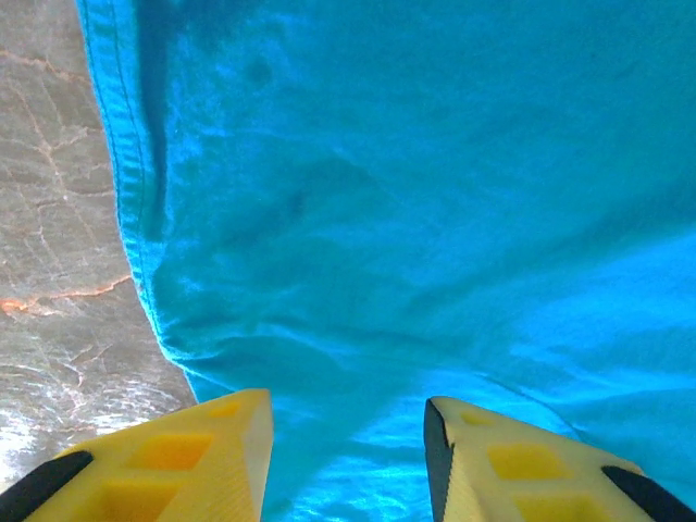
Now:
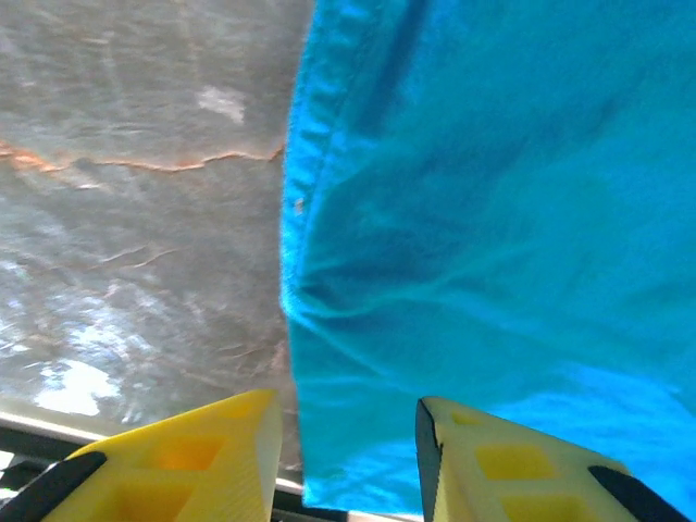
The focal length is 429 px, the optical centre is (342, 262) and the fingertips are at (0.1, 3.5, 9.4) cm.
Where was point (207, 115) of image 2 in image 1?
[106, 259]
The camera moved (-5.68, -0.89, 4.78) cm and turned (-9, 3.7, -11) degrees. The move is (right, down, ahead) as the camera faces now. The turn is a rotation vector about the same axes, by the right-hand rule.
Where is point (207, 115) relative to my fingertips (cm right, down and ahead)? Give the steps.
In image 1: (106, 259)
Lens distortion: small
Corrected for the turn = (106, 259) rotated by (9, -3.7, 11) degrees = (75, 139)
Shift in x = 75 - 207 = -132 px
Pixels from centre = 75 - 342 = -267 px
Depth = (focal length * move right - pixels from centre * move ahead) / shift = (429 * (-5.68) - (-267) * 4.78) / (-132) = (-2436.72 - (-1276.26)) / (-132) = -1160.46 / (-132) = 8.8 cm
Right of the camera = (x - centre x) * depth / focal length = (207 - 342) * 8.8 / 429 = -2.8 cm
Down from the camera = (y - centre y) * depth / focal length = (115 - 262) * 8.8 / 429 = -3.0 cm
From the fingertips = (right, down, depth) - fingertips = (-2.8, -3.0, 8.8) - (0.1, 3.5, 9.4) = (-2.9, -6.5, -0.6) cm
Between the fingers? no
